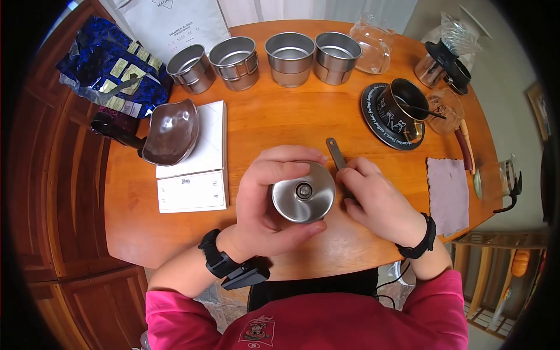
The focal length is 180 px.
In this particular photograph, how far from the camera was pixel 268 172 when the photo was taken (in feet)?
0.42

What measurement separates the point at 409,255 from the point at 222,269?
23.6cm

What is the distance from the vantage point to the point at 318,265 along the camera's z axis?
27.0 cm

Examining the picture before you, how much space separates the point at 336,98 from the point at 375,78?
12.2 cm

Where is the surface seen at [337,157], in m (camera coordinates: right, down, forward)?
(0.090, -0.037, 0.275)

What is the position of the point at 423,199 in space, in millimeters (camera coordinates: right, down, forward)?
(266, 34, 257)

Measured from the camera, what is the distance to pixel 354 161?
231mm

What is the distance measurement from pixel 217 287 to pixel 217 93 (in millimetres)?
1110

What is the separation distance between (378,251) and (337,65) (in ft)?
1.07

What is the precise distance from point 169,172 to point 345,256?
0.32 metres

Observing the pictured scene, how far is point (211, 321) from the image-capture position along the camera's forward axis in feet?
0.69

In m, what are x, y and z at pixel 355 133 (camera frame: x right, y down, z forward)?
(0.127, -0.081, 0.280)

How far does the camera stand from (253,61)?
0.834ft

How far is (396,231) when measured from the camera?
175 mm

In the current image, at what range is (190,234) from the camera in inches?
10.48

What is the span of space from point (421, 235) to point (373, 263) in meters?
0.11

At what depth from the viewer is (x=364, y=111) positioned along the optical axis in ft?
0.90

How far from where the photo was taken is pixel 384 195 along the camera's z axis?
0.600ft
